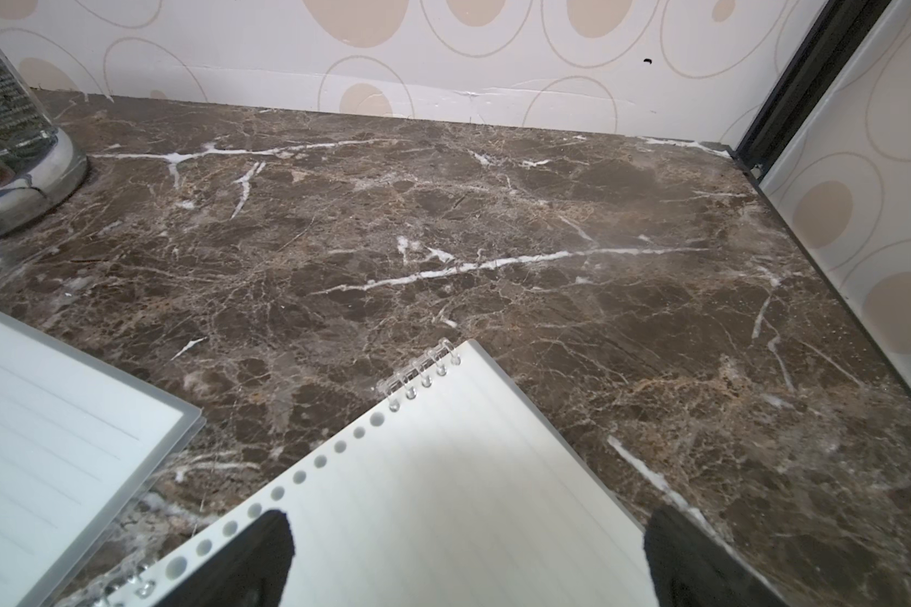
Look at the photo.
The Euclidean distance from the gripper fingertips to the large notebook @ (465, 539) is 6.3 centimetres.
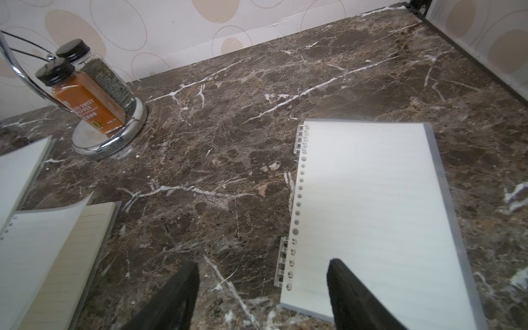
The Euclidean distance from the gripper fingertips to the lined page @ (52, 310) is 29.6 centimetres.
